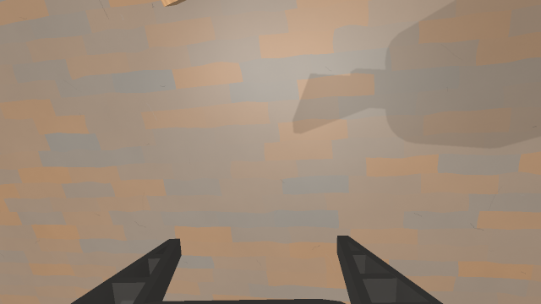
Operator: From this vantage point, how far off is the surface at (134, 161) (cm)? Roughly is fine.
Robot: I'd say 30 cm.
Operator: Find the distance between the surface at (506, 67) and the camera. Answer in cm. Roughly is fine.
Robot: The camera is 22 cm from the surface at (506, 67).
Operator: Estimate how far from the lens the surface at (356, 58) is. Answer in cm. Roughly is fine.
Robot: Depth: 24 cm.
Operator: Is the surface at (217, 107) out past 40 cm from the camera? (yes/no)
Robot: no
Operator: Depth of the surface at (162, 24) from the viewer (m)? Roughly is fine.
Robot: I'd estimate 0.25 m.
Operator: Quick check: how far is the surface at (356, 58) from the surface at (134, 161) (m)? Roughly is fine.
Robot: approx 0.18 m
